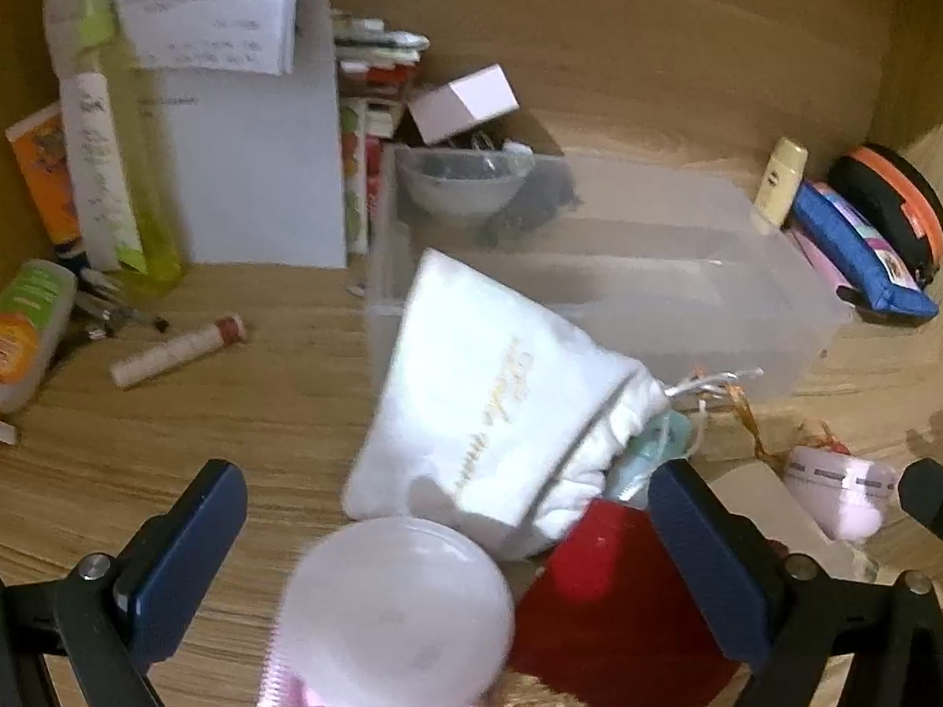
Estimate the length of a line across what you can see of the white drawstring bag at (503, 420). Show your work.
True size ~ 8.6 cm
Edge pixels: (385, 381), (614, 457)
Apparent size = sqrt((614 - 385)**2 + (457 - 381)**2) = 241 px
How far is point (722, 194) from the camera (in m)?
0.314
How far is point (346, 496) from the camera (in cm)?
18.7
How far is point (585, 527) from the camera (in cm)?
15.5
